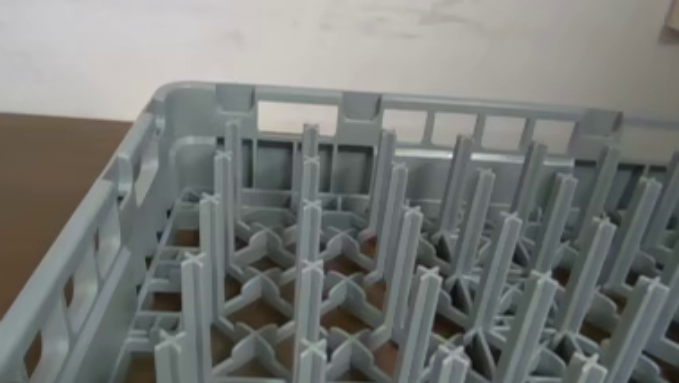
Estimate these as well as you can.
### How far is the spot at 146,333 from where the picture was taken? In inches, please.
~12.6 in.

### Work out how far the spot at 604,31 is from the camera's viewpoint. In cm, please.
~61.5 cm.

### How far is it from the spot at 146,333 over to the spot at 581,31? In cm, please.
~52.1 cm.

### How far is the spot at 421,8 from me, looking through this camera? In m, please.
~0.589 m.

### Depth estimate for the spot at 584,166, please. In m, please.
~0.465 m.

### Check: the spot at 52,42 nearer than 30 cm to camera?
No.

